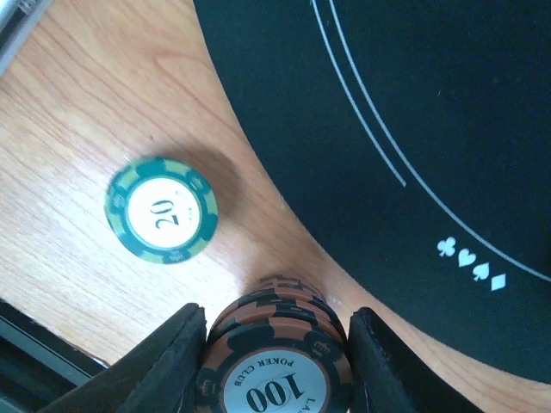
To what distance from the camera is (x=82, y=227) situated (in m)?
0.15

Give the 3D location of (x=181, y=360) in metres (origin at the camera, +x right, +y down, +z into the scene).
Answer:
(-0.018, 0.030, 0.065)

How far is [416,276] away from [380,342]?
0.10 meters

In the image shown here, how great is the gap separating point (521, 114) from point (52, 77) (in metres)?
0.20

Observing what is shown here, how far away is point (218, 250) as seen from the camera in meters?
0.15

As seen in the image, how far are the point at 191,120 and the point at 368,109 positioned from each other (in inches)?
2.96

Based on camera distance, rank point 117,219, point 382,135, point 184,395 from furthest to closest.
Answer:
point 382,135 > point 117,219 > point 184,395

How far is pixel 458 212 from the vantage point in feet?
0.50

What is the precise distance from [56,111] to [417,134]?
0.15 meters

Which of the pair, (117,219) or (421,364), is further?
(117,219)

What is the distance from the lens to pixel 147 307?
0.15m

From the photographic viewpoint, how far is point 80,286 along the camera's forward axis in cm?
15.0

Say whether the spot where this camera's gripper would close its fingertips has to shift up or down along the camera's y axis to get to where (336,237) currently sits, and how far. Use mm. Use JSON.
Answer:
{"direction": "up", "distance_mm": 19}

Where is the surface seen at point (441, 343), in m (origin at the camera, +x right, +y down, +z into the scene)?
(0.083, 0.069, 0.167)

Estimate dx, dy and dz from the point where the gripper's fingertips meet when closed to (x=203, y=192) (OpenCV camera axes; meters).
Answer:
(-0.028, -0.039, 0.031)

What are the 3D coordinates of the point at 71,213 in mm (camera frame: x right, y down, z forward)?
(-89, 3, 145)

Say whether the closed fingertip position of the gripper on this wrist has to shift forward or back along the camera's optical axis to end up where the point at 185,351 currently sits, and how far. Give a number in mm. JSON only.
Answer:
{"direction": "back", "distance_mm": 24}

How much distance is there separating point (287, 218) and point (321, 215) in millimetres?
15

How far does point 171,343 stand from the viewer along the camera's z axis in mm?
70

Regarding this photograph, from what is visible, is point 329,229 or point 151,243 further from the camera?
point 329,229

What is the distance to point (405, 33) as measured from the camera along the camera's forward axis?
139mm

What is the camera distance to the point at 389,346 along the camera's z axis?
6.8cm

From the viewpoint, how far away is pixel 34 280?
0.490 ft

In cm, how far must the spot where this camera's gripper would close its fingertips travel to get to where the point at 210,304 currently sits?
6.9

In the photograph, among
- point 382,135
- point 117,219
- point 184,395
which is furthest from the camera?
point 382,135

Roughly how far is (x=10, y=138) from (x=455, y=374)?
0.770 ft
